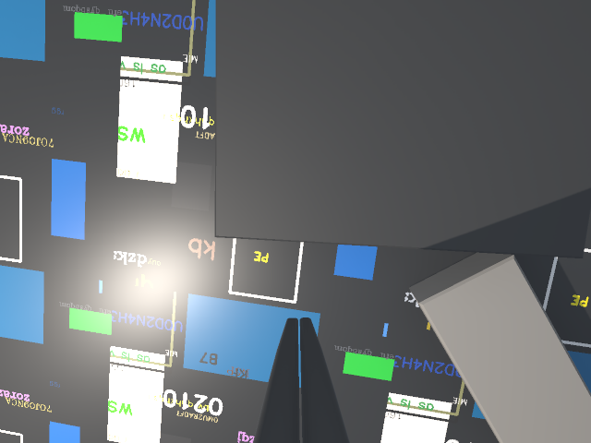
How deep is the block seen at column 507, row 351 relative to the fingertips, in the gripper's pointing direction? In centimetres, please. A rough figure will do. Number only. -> 4
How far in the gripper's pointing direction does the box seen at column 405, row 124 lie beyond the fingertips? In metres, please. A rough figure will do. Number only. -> 0.03
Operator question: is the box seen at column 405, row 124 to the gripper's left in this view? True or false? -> False
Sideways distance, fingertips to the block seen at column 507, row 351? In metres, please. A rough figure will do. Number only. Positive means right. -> 0.10
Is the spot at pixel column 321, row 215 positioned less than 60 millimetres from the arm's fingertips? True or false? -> True
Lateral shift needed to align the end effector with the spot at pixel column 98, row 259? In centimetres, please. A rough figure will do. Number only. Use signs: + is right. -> -12
